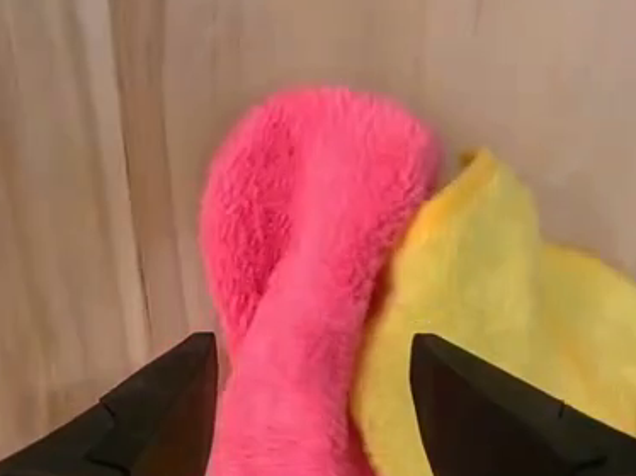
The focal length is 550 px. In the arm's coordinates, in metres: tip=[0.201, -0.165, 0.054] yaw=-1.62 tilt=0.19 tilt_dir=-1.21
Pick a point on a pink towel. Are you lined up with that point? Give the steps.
Pink towel: at (301, 298)
Where the gripper would land: (288, 309)
Offset right in the image ≈ 0.004 m
Offset up in the image ≈ 0.003 m
Image right, in the arm's axes = (cos(yaw), sin(yaw)) = (cos(-1.62), sin(-1.62)) = (-0.049, -0.999)
Image up, in the arm's axes = (-sin(yaw), cos(yaw)) = (0.999, -0.049)
Move = offset right × image right + offset up × image up = 0.004 × (-0.049, -0.999) + 0.003 × (0.999, -0.049) = (0.003, -0.004) m
Target = tip + move = (0.201, -0.165) + (0.003, -0.004) = (0.204, -0.169) m
Distance to move = √(0.003² + (-0.004)²) = 0.005 m
Lined up (within 0.02 m)? 0.005 < 0.02, so yes
